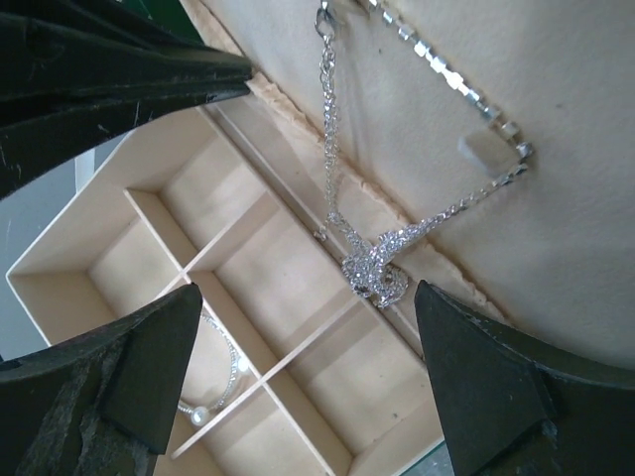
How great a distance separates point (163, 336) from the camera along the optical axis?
0.11 meters

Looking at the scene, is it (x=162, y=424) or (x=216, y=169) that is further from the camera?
(x=216, y=169)

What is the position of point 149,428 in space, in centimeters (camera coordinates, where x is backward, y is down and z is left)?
(-10.3, 5.0, 4.5)

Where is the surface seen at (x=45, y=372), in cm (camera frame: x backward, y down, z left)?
(-6.9, 2.4, 4.9)

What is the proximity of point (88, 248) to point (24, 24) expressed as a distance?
0.21m

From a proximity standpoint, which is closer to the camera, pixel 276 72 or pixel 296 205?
pixel 276 72

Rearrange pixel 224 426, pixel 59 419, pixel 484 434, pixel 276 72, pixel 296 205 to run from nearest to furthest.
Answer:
pixel 59 419 < pixel 484 434 < pixel 276 72 < pixel 296 205 < pixel 224 426

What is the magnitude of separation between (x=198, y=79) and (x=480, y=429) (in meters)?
0.14

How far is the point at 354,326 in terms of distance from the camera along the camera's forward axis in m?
0.23

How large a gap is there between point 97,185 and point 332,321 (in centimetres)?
16.2

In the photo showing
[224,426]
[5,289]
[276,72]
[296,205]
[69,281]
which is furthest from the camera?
[5,289]

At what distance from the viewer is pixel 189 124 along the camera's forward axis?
9.11 inches

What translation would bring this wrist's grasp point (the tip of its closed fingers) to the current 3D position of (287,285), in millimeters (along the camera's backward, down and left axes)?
(-99, 8, 15)

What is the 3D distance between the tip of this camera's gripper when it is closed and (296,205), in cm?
6.0

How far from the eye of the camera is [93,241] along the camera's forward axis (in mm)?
269

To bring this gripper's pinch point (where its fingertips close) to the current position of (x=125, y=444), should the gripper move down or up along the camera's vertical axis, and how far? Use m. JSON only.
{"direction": "down", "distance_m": 0.028}

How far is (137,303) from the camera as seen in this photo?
10.90 inches

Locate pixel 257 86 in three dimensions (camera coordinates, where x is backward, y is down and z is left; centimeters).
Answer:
(-15.8, -6.3, 2.4)

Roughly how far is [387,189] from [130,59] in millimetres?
92

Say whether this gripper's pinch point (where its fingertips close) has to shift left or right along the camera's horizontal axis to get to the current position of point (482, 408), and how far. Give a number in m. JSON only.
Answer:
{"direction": "right", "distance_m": 0.043}

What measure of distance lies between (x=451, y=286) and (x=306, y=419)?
0.450 feet

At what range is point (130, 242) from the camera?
278 mm

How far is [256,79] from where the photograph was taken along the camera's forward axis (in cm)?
15.9

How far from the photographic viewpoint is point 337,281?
0.24m

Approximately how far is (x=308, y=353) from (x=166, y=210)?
0.14 metres

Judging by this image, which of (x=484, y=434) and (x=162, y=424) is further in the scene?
(x=162, y=424)

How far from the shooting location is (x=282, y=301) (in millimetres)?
248
